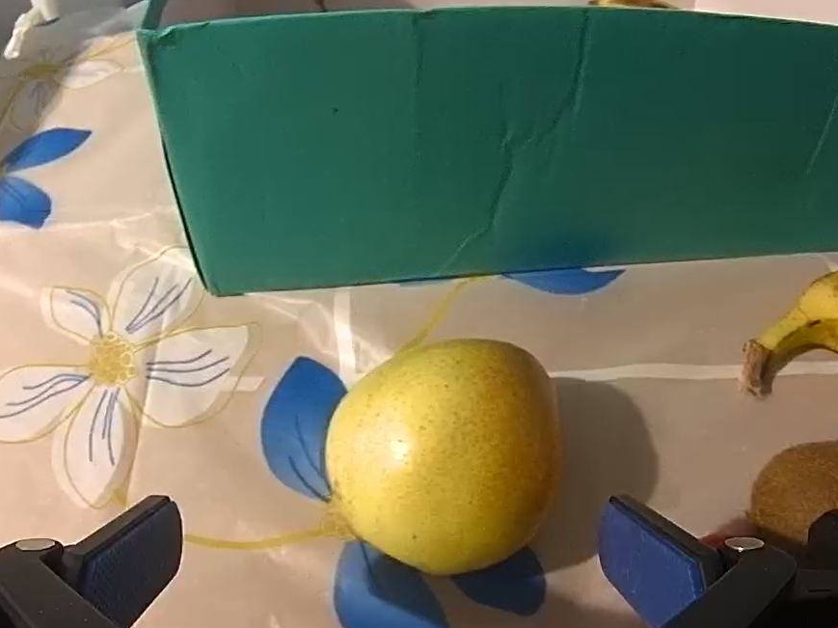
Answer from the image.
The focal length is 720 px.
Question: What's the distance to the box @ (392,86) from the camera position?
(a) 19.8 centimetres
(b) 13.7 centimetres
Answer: a

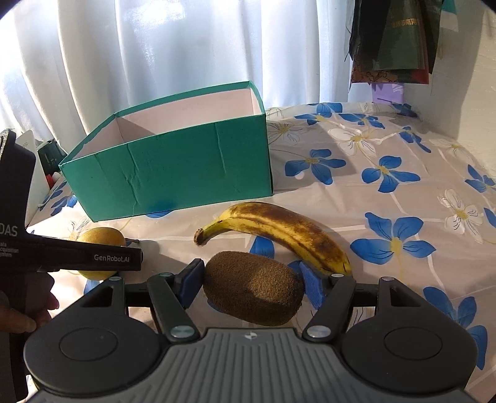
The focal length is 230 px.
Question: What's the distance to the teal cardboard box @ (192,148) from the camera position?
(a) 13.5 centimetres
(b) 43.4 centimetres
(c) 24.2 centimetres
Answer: c

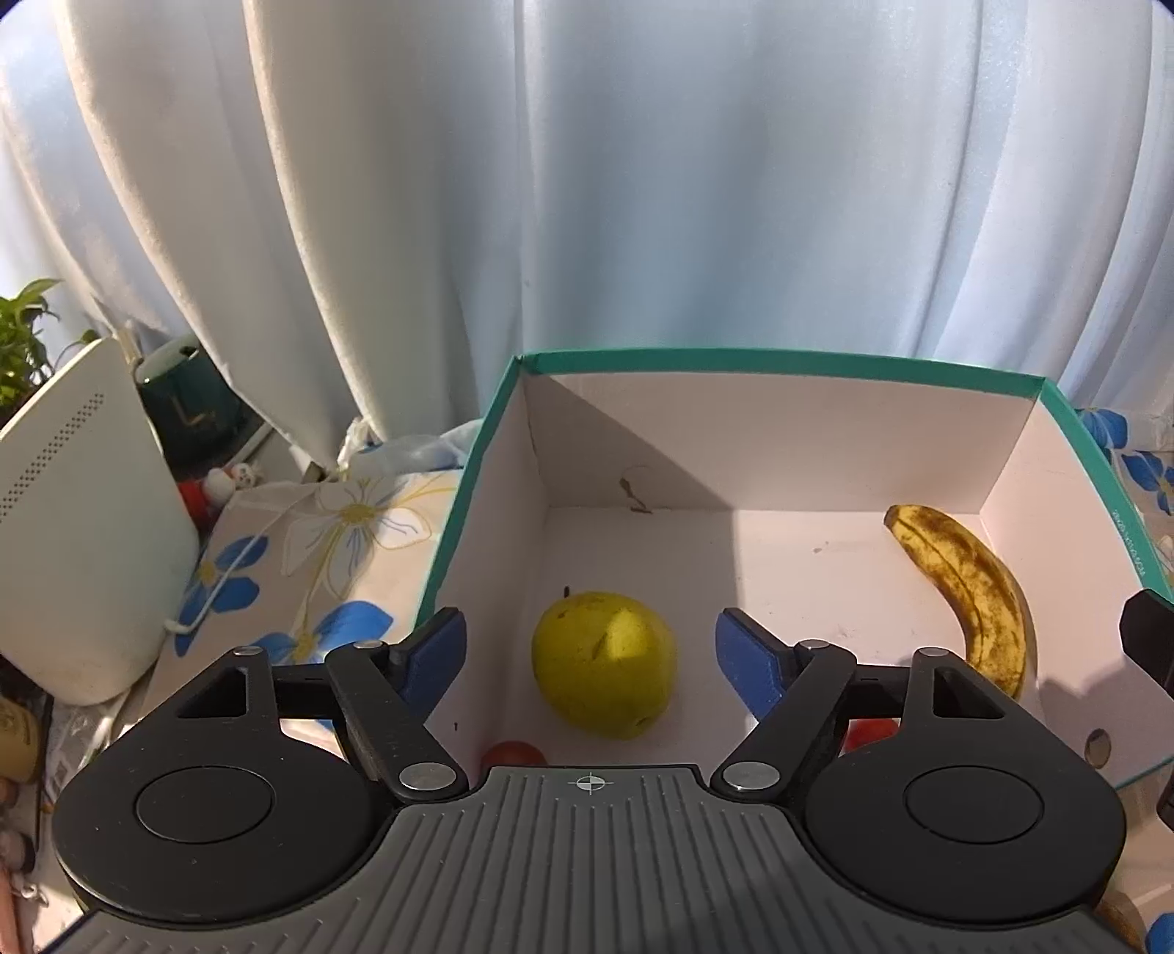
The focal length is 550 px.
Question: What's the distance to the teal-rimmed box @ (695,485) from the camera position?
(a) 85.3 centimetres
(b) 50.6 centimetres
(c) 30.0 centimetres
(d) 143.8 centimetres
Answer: c

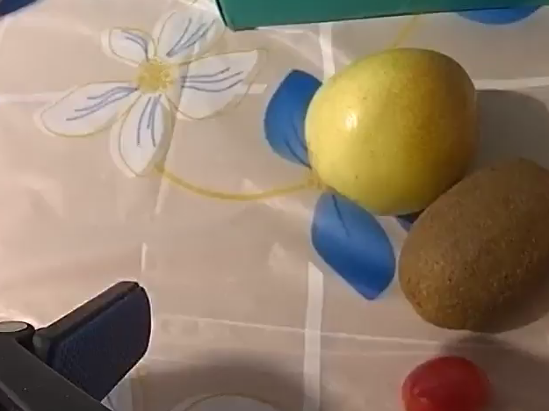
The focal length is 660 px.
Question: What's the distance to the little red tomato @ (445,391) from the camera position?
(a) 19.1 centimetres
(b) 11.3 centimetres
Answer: a

